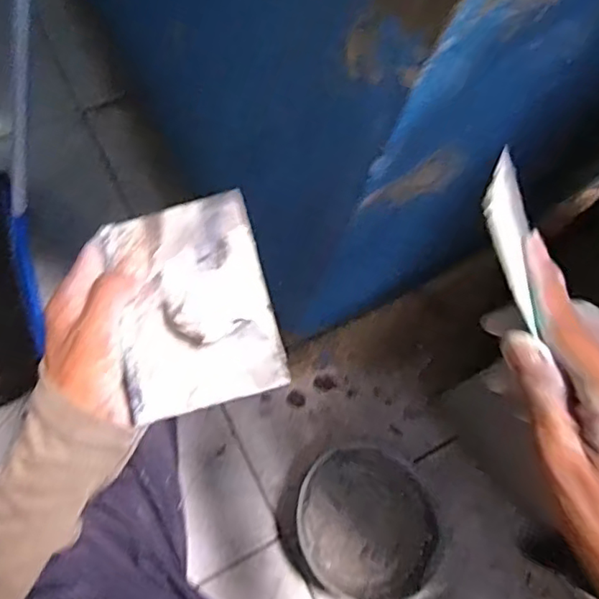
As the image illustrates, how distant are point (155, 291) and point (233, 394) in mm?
76

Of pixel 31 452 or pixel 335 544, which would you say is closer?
pixel 31 452

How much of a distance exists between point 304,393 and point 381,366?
133 mm

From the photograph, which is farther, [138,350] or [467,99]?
[467,99]

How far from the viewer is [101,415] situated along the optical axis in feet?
1.03

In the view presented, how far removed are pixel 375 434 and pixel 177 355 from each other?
23.89 inches

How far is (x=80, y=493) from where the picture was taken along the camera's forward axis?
0.33m

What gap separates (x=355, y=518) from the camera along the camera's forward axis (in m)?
0.84

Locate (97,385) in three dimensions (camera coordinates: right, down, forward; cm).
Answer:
(-11.2, 4.6, 31.1)

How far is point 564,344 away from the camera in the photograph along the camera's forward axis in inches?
11.89

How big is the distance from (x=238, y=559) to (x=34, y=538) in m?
0.53

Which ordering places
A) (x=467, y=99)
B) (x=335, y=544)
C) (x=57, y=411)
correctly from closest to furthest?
(x=57, y=411), (x=467, y=99), (x=335, y=544)

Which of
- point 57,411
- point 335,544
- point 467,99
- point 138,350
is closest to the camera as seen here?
point 57,411

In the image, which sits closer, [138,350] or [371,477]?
[138,350]

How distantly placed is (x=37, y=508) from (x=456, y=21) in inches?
13.20

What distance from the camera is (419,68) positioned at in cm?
29.7

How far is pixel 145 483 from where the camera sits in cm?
61.9

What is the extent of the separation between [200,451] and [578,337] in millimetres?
650

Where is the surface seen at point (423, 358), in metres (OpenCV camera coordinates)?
(0.185, 0.083, 0.942)

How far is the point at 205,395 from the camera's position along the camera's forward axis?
33.4 centimetres

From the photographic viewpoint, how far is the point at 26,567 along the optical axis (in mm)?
333

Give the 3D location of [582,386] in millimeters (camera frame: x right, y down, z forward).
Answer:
(131, 38, 298)

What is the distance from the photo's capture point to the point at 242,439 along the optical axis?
2.832ft
